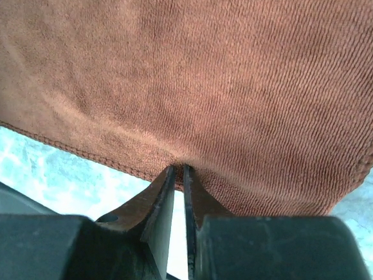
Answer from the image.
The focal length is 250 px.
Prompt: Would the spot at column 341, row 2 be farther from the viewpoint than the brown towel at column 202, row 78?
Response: no

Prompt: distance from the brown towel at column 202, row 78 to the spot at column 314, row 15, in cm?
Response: 4.9

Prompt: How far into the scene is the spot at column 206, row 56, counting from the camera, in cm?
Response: 10.9

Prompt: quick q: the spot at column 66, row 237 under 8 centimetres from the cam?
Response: yes

